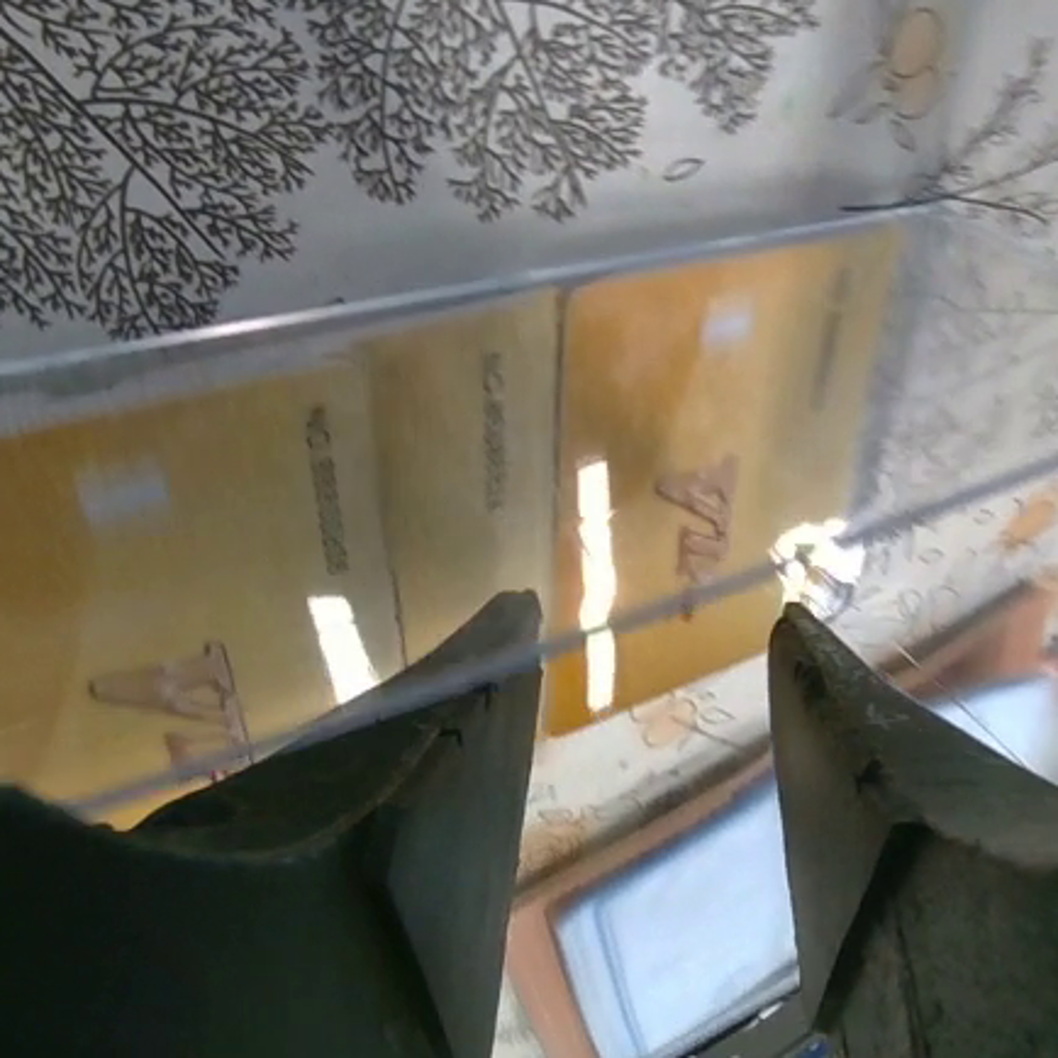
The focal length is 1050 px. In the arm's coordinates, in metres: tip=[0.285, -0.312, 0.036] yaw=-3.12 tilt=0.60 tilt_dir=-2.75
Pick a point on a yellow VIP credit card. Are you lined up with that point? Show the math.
Yellow VIP credit card: at (720, 349)
Spot straight below the gripper: (574, 536)
Offset right in the image ≈ 0.029 m
Offset up in the image ≈ 0.024 m
Image right, in the arm's axes = (cos(yaw), sin(yaw)) = (cos(-3.12), sin(-3.12)) = (-1.000, -0.022)
Image up, in the arm's axes = (-sin(yaw), cos(yaw)) = (0.022, -1.000)
Move = offset right × image right + offset up × image up = 0.029 × (-1.000, -0.022) + 0.024 × (0.022, -1.000) = (-0.028, -0.025) m
Target = tip + move = (0.285, -0.312) + (-0.028, -0.025) = (0.257, -0.337) m
Length of the move = √((-0.028)² + (-0.025)²) = 0.038 m
Lined up (within 0.02 m)? 0.038 ≥ 0.02, so no
